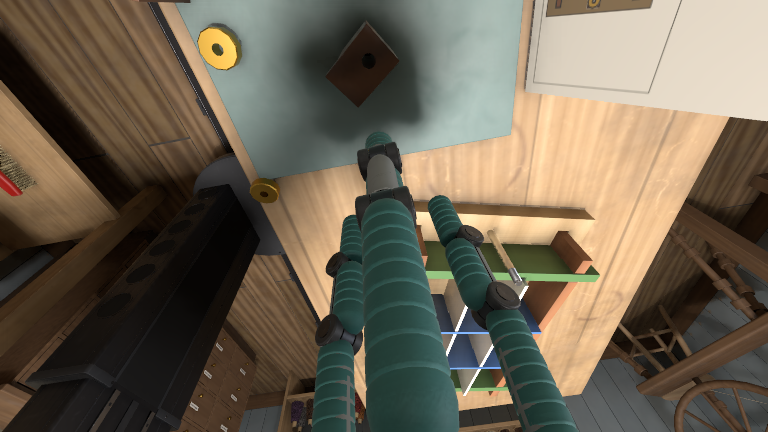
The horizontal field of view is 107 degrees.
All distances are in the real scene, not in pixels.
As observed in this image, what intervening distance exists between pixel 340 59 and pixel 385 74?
31 millimetres

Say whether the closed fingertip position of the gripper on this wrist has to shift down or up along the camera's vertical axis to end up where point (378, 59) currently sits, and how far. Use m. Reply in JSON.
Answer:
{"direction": "up", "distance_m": 0.097}

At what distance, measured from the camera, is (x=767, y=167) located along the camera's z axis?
1.359 meters

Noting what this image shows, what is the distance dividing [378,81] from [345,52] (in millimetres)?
28

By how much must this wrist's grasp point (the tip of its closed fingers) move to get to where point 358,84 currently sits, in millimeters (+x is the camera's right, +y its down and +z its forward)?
(-23, -84, 24)

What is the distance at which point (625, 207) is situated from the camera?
1.209 ft

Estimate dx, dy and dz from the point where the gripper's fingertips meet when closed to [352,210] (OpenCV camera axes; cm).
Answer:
(-4.3, 0.1, 17.1)

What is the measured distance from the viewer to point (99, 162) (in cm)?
115.5

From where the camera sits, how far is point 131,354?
544 millimetres

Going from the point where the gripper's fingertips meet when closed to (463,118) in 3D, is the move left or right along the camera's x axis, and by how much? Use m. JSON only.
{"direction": "right", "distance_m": 0.072}

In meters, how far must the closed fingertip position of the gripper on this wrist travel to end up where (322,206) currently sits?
0.182

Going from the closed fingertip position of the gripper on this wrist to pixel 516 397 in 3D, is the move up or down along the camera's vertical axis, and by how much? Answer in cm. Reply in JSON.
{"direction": "down", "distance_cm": 6.8}

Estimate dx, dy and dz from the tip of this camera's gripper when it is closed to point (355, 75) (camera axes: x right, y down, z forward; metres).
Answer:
(-0.025, -0.088, 0.021)

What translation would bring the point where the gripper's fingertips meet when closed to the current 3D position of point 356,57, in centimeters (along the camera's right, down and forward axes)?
(-2.4, -9.7, 1.4)

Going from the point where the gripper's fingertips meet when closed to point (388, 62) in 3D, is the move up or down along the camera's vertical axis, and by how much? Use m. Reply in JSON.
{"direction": "up", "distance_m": 0.095}

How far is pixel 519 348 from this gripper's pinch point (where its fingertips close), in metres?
0.100

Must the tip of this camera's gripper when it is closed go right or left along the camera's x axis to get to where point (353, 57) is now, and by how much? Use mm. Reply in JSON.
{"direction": "left", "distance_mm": 25}

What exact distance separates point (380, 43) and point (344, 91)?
0.038 metres

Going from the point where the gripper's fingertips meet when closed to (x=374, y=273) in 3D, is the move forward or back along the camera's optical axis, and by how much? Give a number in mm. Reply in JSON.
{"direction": "back", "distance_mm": 110}

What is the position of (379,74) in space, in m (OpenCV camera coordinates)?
(-0.003, -0.097, 0.197)
